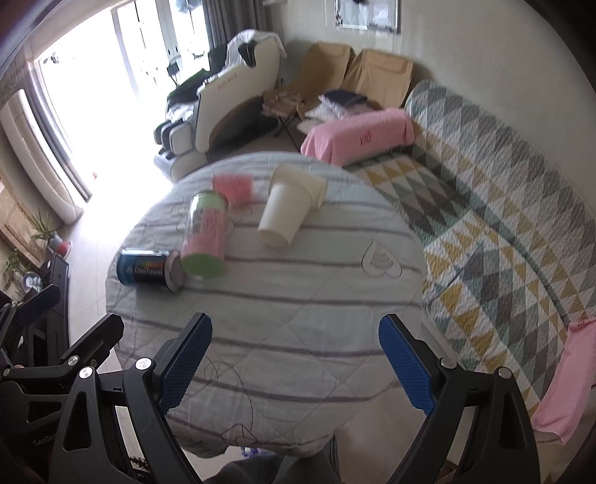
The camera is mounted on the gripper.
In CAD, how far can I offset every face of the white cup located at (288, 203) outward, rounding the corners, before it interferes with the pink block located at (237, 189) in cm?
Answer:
5.2cm
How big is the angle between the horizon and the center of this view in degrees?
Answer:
54 deg
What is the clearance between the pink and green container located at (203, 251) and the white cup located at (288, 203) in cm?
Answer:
5.1cm
